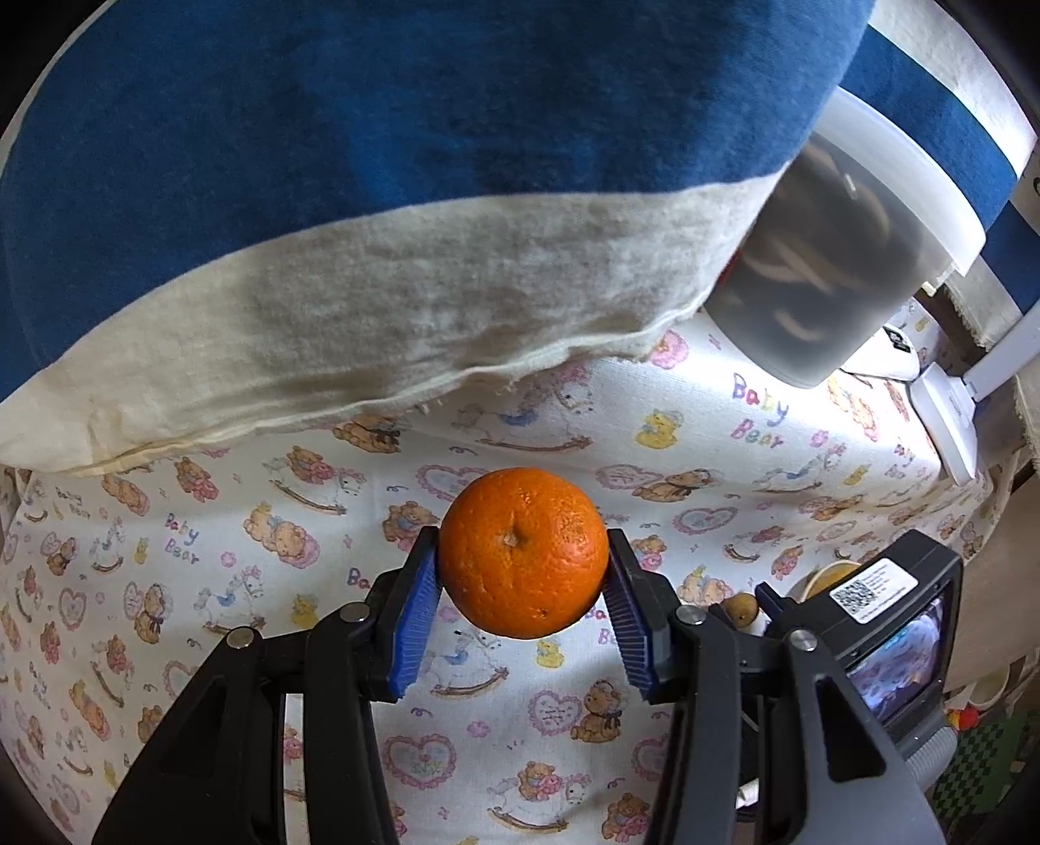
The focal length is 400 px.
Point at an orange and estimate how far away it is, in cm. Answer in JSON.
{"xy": [521, 550], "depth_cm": 9.7}
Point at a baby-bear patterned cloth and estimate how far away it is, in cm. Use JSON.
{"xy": [734, 480], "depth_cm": 15.7}
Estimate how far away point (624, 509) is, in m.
0.188
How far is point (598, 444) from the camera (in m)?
0.141
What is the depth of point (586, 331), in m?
0.079
